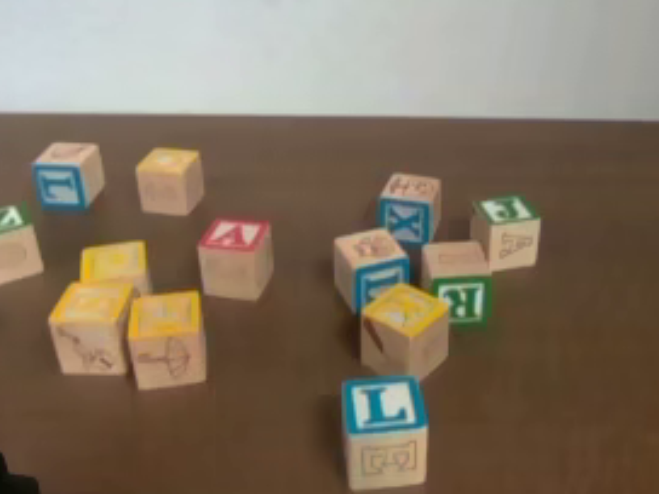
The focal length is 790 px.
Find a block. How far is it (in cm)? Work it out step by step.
Position in the image: (386, 405)
Edge pixels: (381, 378), (390, 484)
Apparent size = sqrt((390 - 381)^2 + (484 - 378)^2) = 106 px
Physical size ≈ 4.1 cm
Depth = focal length * physical size / apparent size = 790 * 4.1 / 106 = 30.6 cm
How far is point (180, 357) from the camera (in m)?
0.351
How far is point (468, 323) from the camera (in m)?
0.394
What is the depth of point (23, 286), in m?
0.422
